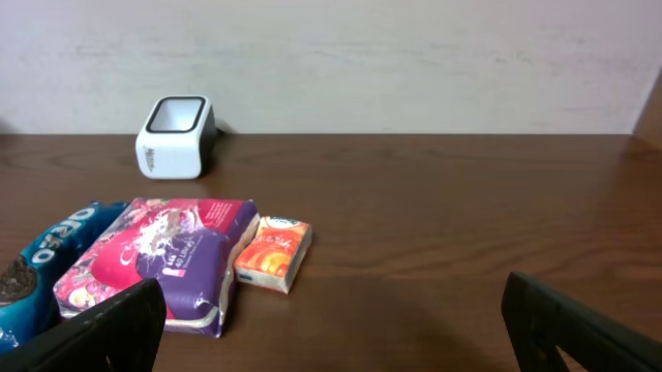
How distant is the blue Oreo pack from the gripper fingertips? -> about 29.3 cm
